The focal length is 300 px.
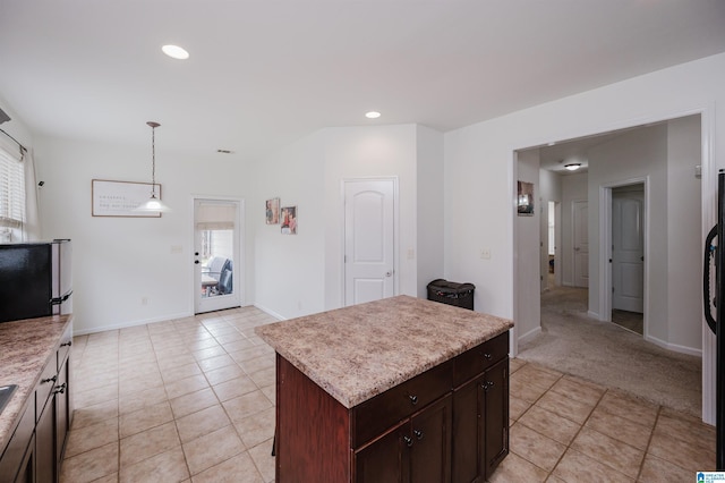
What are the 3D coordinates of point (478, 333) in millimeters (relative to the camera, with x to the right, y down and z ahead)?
(613, 487, 1596)

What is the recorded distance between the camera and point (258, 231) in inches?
222

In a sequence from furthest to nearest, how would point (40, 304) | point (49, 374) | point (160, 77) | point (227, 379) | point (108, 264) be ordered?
1. point (108, 264)
2. point (227, 379)
3. point (160, 77)
4. point (40, 304)
5. point (49, 374)

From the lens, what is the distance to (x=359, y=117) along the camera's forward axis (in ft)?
11.1

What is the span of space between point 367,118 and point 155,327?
4.39 metres

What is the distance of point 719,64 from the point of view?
2.18 meters

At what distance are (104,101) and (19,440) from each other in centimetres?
307

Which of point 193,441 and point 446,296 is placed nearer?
point 193,441

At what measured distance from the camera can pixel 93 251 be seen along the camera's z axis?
4375 millimetres

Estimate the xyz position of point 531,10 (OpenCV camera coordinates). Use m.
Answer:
(0.98, -1.33, 1.75)

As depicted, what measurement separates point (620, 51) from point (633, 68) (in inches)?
14.4

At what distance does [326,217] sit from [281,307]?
1949 mm

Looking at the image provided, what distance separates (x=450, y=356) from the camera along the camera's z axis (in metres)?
1.37

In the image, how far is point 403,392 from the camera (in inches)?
48.3

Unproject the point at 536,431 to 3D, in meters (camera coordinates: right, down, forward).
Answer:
(1.26, 1.38, 2.19)

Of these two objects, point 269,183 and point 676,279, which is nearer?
point 676,279

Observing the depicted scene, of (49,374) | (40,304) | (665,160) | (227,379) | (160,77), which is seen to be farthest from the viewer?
(665,160)

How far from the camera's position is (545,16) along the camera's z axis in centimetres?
179

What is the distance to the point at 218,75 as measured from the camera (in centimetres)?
246

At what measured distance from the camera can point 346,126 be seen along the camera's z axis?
3682 millimetres

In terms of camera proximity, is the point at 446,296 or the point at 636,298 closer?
the point at 446,296

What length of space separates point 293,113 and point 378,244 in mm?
1758

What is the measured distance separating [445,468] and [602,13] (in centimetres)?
263
